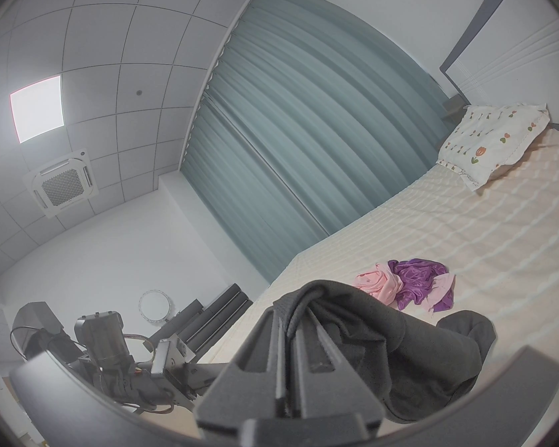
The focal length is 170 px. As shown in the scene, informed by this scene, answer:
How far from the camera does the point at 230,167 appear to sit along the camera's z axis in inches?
91.62

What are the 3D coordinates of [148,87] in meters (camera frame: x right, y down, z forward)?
(-1.523, -1.548, 1.344)

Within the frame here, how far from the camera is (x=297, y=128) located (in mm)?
1582

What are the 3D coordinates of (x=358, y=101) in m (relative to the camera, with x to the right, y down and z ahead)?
(0.669, -1.034, 1.184)

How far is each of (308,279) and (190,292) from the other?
7.794ft

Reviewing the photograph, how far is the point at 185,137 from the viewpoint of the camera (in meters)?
2.511

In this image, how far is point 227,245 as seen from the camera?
2967mm

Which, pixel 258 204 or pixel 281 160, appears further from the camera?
pixel 258 204

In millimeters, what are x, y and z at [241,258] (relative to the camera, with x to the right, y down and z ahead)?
(-670, 618, 3005)

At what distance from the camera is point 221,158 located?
233.3 centimetres

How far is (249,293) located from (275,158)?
2.165 metres

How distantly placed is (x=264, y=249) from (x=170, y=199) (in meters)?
1.982

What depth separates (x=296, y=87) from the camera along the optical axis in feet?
4.537

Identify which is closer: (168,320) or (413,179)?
(413,179)

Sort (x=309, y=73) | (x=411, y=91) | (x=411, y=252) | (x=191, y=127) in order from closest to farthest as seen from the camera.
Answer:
(x=411, y=252), (x=411, y=91), (x=309, y=73), (x=191, y=127)

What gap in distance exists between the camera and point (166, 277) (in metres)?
2.449

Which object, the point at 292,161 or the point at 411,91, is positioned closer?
the point at 411,91

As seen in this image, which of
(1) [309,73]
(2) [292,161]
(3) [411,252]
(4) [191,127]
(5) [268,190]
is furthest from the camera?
(4) [191,127]

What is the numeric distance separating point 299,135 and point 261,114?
0.528 metres

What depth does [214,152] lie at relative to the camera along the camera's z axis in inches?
93.31

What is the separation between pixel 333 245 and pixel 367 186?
0.699 metres

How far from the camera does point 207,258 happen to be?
2.909m

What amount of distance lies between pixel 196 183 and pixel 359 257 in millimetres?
3060
